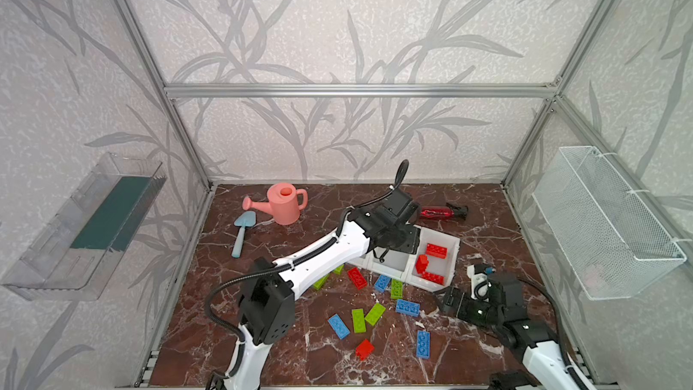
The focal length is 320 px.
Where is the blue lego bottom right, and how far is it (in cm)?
(423, 339), 83.6 cm
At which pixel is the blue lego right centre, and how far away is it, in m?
(402, 306), 0.899 m
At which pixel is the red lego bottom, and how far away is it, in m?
(365, 348), 0.821 m
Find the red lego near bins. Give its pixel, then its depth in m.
(355, 275), 0.957 m
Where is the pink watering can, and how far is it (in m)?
(281, 197), 1.036 m
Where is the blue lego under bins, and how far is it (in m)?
(381, 283), 0.942 m
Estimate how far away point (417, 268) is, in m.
0.977
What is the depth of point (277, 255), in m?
1.025
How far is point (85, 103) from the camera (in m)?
0.700
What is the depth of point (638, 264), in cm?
60.7
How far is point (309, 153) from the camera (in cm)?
117.0
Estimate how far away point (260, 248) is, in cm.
104.4
